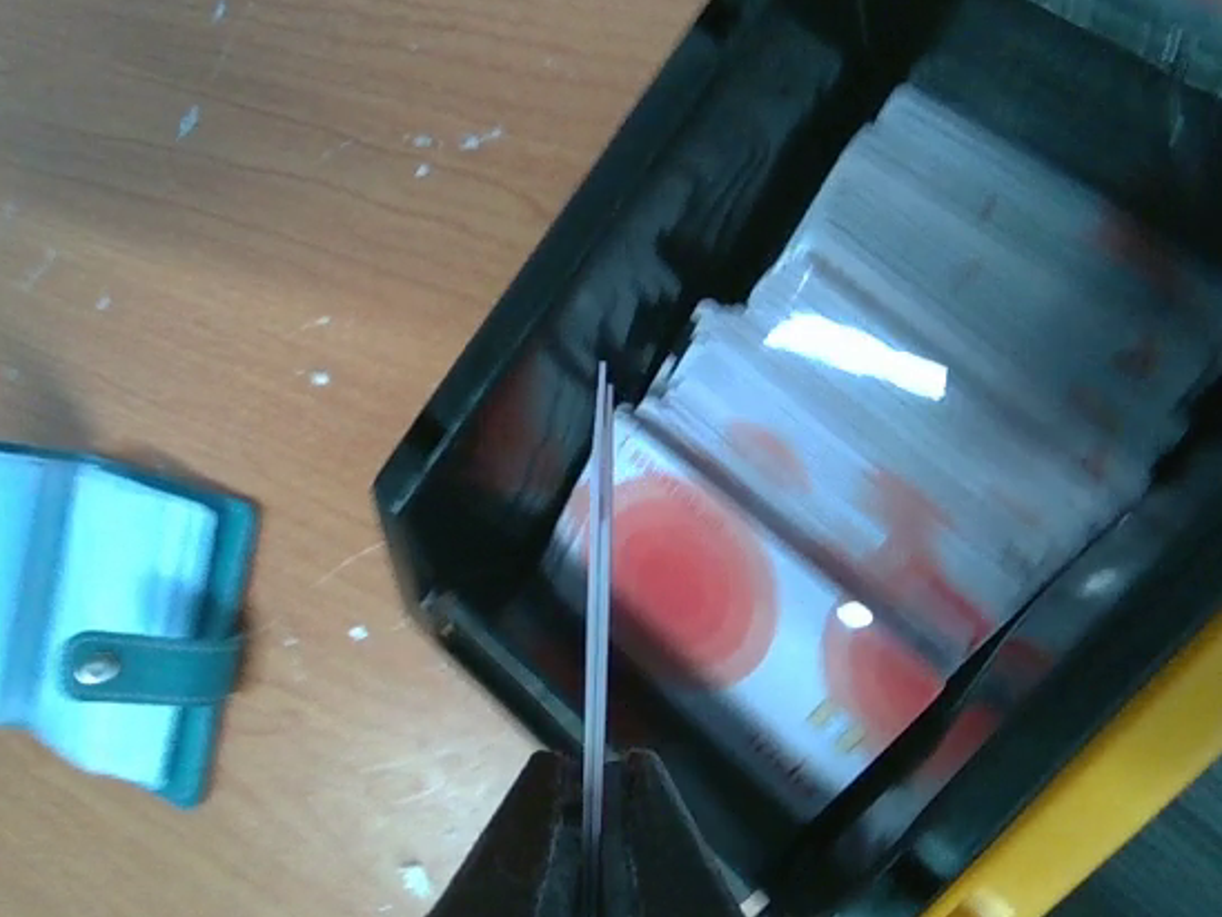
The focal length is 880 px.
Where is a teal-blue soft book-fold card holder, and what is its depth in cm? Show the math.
Pixel: (63, 593)
Opposite edges: (16, 724), (80, 458)
Span in the image = √((80 − 16)² + (724 − 458)²) = 274 px
Physical span ≈ 9.8 cm
Distance from the camera = focal length × physical span ÷ span in the image = 880 × 9.8 ÷ 274 = 31.5 cm
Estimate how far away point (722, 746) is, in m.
0.21
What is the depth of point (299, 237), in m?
0.28
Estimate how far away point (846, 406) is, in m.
0.19
